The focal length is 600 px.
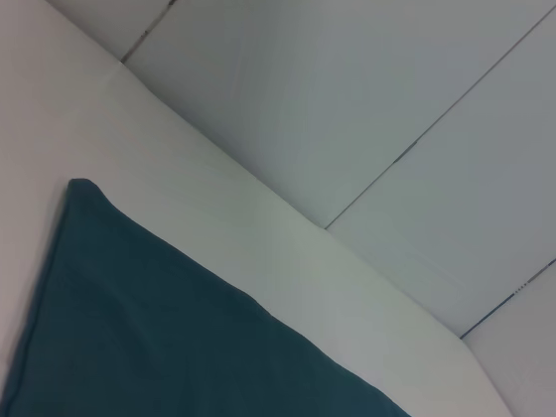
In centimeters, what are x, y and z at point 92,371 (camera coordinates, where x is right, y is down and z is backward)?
(-9.8, 8.6, -32.1)

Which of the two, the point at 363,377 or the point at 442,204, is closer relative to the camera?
the point at 363,377

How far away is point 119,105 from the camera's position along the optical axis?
0.680 meters

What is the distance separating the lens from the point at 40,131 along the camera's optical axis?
19.24 inches

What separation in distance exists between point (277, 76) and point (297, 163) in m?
0.136

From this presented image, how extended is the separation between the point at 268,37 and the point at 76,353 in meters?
0.592

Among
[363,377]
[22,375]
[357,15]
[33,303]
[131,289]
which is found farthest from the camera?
[357,15]

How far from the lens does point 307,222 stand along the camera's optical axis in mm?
919

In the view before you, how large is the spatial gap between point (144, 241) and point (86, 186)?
0.199 feet

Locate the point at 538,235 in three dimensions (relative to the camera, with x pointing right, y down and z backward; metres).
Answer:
(0.455, 0.048, -1.062)

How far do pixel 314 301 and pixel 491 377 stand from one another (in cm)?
54.1

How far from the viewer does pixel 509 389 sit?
102.2cm

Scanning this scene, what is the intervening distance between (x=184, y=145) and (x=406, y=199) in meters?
0.402

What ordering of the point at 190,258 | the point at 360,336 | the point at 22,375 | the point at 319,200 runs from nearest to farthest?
the point at 22,375 < the point at 190,258 < the point at 360,336 < the point at 319,200

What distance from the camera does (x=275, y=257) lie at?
2.253ft

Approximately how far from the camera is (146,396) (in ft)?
1.111

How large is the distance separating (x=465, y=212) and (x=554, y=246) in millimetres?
199

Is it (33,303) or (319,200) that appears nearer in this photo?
(33,303)

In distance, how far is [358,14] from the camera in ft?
2.707

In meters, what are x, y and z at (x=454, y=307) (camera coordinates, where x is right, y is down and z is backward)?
(0.321, 0.180, -1.104)

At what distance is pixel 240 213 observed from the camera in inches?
28.03

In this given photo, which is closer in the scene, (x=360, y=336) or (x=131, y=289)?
(x=131, y=289)

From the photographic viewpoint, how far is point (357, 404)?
0.544 meters
